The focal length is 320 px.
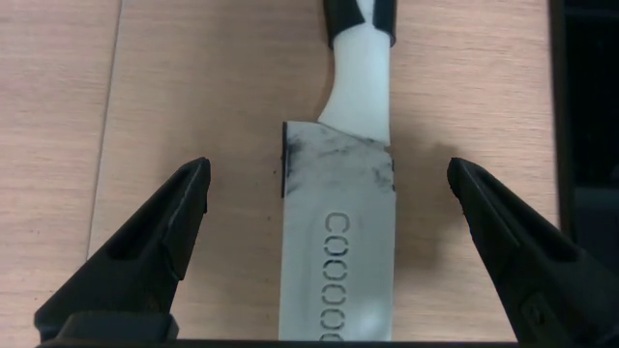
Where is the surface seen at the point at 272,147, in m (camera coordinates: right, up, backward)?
(-0.016, 0.012, -0.143)

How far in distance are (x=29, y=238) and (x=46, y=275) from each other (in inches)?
0.78

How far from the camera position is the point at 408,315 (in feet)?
0.476

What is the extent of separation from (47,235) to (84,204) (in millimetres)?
22

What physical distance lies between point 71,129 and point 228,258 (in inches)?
3.84

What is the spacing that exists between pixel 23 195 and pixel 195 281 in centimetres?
9.5

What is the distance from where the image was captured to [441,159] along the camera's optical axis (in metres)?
0.141

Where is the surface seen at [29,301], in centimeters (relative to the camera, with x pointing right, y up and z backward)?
(-13.0, -6.0, -14.7)

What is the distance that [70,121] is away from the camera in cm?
14.9

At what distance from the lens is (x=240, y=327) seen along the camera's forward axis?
14.8 centimetres

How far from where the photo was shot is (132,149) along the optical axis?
0.149 m

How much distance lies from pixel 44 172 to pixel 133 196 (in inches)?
1.88

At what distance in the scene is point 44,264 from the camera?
0.149 metres

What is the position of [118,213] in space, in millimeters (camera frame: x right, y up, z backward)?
(-91, -19, -152)

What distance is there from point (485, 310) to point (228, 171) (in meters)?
0.134

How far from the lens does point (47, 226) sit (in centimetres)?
15.2

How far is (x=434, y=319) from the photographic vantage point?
0.475 feet

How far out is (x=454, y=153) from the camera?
5.49 inches
